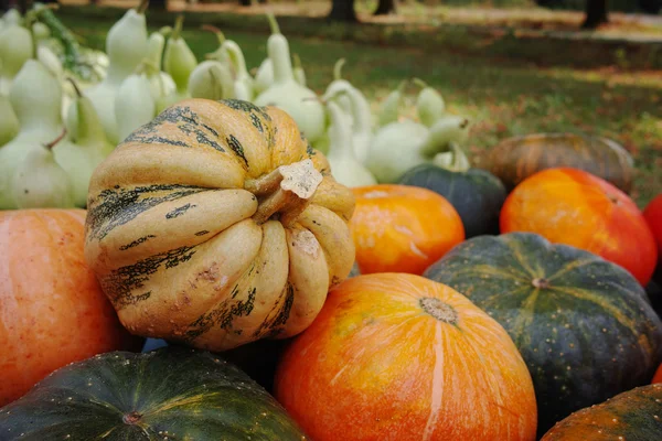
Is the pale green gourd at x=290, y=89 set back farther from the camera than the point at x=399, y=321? yes
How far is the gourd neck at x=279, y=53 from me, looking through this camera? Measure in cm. roughly 124.5 cm
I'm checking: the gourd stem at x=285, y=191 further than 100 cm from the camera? no
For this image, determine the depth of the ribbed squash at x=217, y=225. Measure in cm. roughly 74.9 cm
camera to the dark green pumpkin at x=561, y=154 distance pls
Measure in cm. roughly 130.4 cm
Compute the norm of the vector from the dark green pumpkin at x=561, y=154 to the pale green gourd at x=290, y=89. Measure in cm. roughly 41.3 cm
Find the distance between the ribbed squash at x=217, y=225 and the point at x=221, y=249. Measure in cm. roughly 2.1 cm
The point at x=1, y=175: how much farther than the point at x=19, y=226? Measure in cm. roughly 17.5 cm
